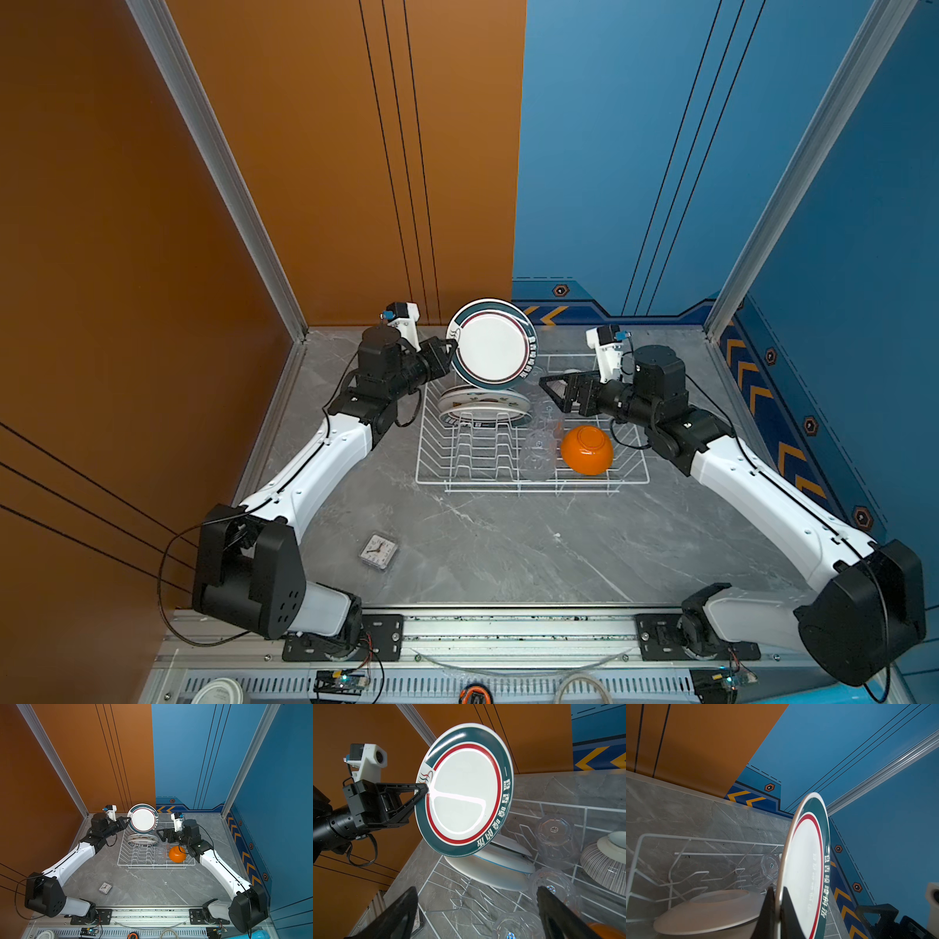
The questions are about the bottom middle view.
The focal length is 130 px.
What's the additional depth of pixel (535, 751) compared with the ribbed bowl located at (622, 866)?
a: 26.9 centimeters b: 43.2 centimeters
a: 26.9 centimeters
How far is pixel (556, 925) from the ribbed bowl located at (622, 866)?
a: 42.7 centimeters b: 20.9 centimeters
b: 20.9 centimeters
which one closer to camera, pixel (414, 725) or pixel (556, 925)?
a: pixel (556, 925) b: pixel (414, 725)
a: pixel (556, 925)
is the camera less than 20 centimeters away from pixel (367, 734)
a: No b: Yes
a: No
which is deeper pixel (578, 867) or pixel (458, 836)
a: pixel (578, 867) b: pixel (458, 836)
a: pixel (578, 867)
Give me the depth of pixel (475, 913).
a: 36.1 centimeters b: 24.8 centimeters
a: 36.1 centimeters
